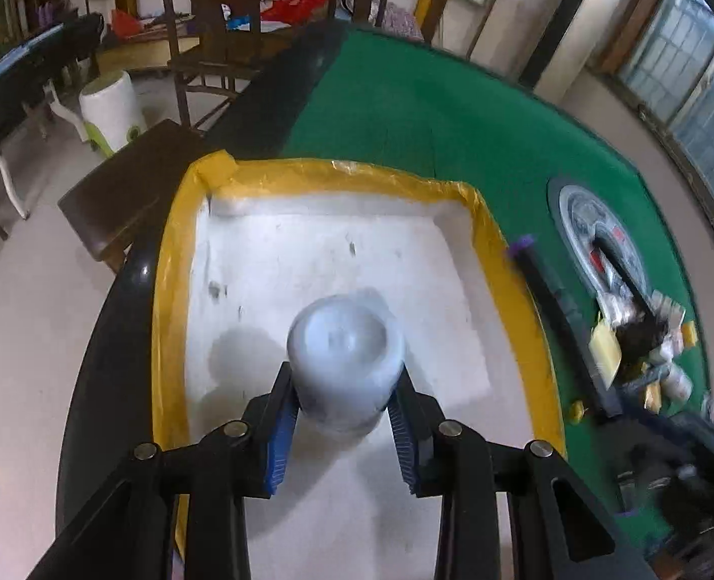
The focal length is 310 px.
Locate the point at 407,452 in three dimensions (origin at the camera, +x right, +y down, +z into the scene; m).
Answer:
(0.016, 0.049, 0.085)

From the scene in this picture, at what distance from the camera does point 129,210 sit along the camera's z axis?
1.550ft

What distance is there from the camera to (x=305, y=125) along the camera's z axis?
0.258m

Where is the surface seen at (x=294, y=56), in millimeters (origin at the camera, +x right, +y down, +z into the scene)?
(-79, -315, 326)

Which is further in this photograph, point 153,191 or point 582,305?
point 153,191

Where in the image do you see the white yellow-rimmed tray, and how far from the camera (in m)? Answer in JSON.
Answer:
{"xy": [170, 312], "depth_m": 0.114}

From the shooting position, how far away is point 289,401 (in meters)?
0.104

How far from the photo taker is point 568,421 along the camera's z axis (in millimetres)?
183

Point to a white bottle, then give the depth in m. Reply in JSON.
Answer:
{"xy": [344, 358], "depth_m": 0.097}

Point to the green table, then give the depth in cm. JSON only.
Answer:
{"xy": [432, 111], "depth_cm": 32.1}

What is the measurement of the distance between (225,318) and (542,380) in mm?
181

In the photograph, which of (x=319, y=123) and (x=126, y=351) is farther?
(x=319, y=123)

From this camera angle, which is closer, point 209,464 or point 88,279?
point 209,464

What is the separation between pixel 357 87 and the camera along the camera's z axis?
0.312 m

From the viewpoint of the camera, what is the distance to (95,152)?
1.033 metres

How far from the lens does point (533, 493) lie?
0.056 metres

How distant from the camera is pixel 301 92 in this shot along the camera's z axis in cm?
28.3

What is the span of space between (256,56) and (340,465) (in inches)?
41.32

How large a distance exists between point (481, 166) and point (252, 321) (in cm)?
27.2

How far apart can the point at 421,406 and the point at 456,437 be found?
2.0 cm
